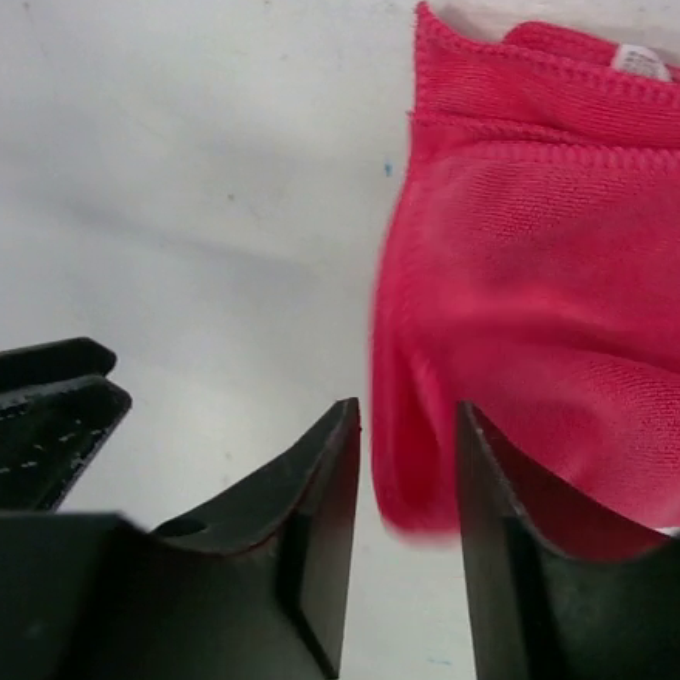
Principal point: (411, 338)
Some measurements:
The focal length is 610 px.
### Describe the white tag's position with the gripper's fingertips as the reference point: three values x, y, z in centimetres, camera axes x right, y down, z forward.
[6.0, -9.1, 0.8]

